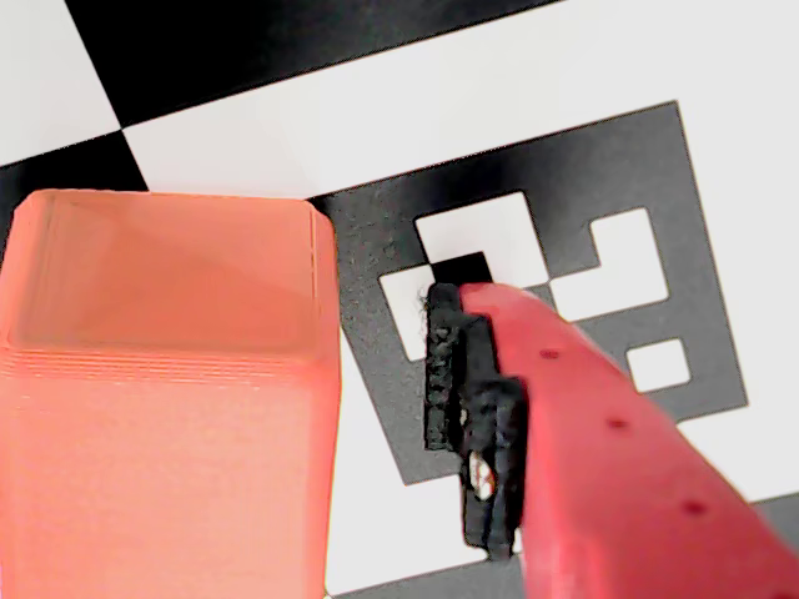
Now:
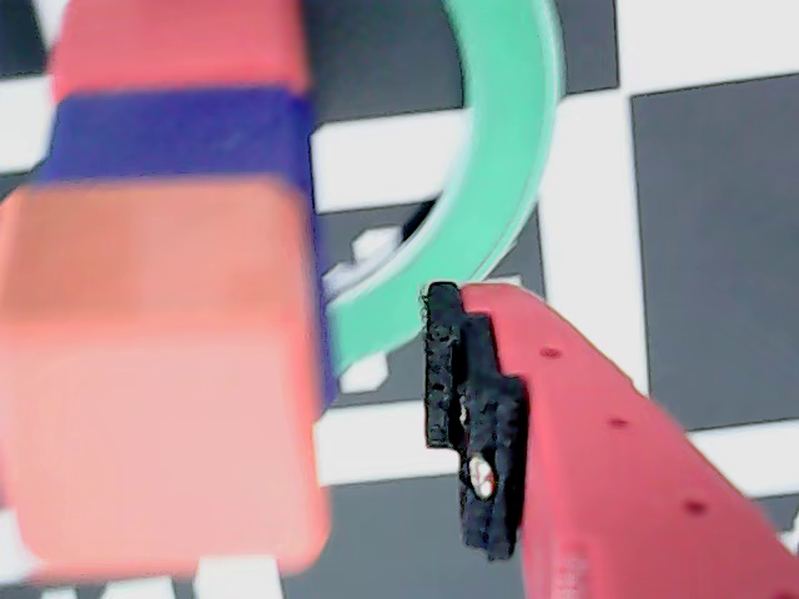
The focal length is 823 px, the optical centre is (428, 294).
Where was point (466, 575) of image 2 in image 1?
out of view
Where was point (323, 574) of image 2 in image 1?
out of view
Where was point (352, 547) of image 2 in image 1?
out of view
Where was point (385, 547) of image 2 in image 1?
out of view
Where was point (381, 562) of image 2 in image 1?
out of view
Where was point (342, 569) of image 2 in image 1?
out of view
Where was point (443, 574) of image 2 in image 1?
out of view
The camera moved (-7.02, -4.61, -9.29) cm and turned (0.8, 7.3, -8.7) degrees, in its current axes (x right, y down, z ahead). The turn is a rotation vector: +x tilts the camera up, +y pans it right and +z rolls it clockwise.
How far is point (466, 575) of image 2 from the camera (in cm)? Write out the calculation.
In image 1: out of view, so can't triangulate
Depth ~ 15.2 cm
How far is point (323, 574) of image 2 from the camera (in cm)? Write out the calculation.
In image 1: out of view, so can't triangulate
Depth ~ 15.0 cm
